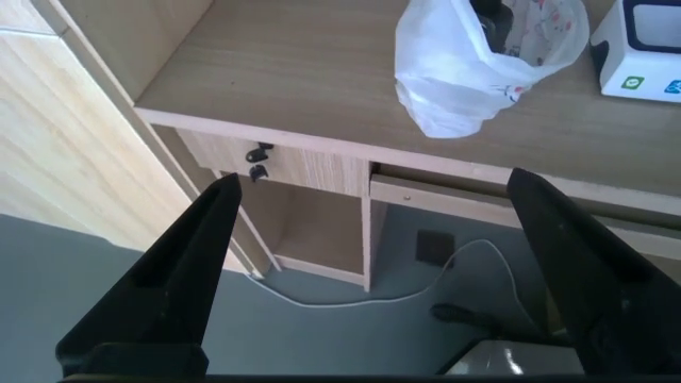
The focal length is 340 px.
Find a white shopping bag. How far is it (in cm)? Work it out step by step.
Pixel: (458, 73)
Opposite edges: (395, 69), (563, 69)
Apparent span = 563 - 395 = 168 px
Real span ≈ 17.9 cm
Depth = focal length × real span / apparent span = 340 × 17.9 / 168 = 36.2 cm
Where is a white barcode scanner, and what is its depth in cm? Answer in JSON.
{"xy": [644, 53], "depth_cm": 38.8}
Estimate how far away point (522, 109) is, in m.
0.431
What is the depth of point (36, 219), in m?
1.080
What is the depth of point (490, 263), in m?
1.060
